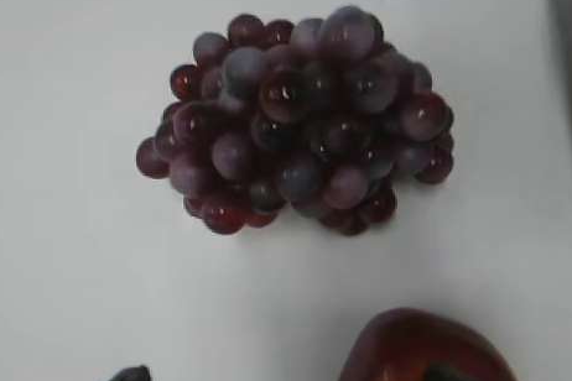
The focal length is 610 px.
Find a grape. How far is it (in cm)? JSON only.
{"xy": [151, 163], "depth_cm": 25.9}
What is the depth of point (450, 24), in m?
0.276
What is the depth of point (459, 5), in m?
0.274
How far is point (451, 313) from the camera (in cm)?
28.9
